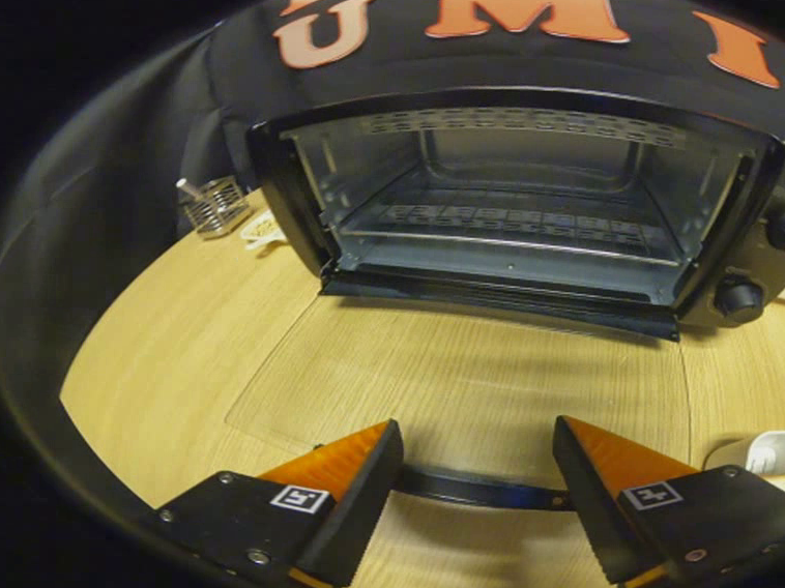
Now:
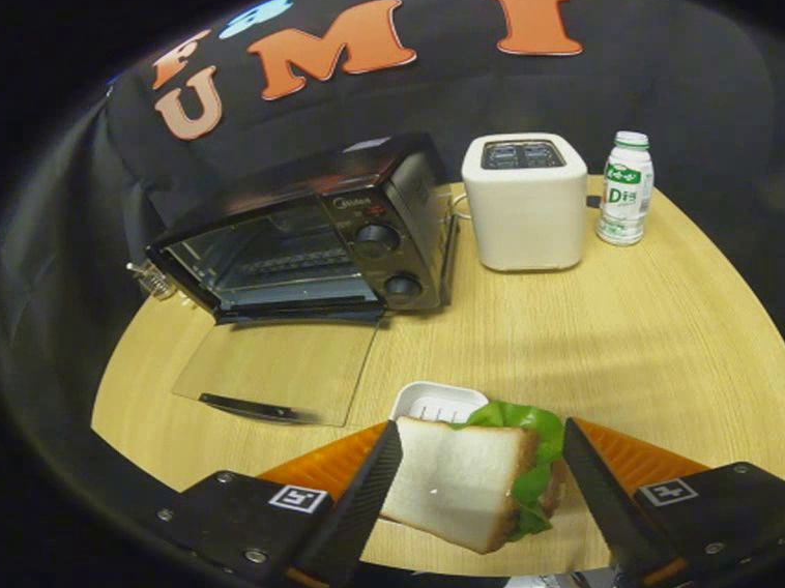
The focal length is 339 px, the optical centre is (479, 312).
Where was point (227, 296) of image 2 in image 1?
[350, 246]
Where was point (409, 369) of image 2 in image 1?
[700, 409]
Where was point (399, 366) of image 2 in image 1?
[687, 405]
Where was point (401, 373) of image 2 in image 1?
[692, 414]
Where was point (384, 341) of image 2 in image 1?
[657, 365]
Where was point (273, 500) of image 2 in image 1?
on the gripper
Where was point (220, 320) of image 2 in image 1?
[327, 285]
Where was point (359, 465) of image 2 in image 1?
on the gripper
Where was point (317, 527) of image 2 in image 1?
on the gripper
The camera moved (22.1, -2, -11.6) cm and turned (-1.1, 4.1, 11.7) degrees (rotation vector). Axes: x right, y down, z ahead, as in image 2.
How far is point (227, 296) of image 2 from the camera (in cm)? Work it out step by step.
Match in image 1: (350, 246)
Lens distortion: too large to triangulate
Estimated depth ≈ 40.1 cm
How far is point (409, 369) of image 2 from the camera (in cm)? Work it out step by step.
Match in image 1: (700, 409)
Lens distortion: too large to triangulate
Estimated depth ≈ 32.2 cm
